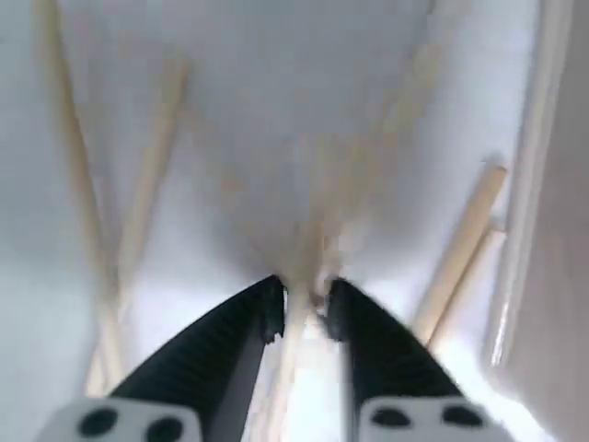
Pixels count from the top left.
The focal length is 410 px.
**Question:** Estimate the camera's range to pixel (x=484, y=52).
a: 7.7 inches
b: 13.3 inches
c: 2.6 inches
d: 4.5 inches
**Answer:** d

**Question:** Checking: how far is pixel (x=435, y=323) from my camera right now?
a: 5.4 inches
b: 3.1 inches
**Answer:** a

**Question:** Camera-to-pixel (x=3, y=184) range?
a: 8.7 inches
b: 2.3 inches
c: 4.5 inches
d: 1.2 inches
**Answer:** c

**Question:** How far apart are pixel (x=484, y=52) and pixel (x=22, y=116) in real space, point to point?
a: 4.9 inches
b: 8.5 inches
c: 2.8 inches
d: 14.9 inches
**Answer:** a

**Question:** If I'm looking through this camera, how far away is pixel (x=271, y=326)?
a: 2.7 inches
b: 4.8 inches
c: 1.5 inches
**Answer:** b

**Question:** Say which is more distant from the camera: pixel (x=82, y=417) or pixel (x=22, y=116).
a: pixel (x=82, y=417)
b: pixel (x=22, y=116)
**Answer:** b

**Question:** Compute the depth of pixel (x=189, y=356) in camera coordinates.
a: 3.7 inches
b: 2.6 inches
**Answer:** a

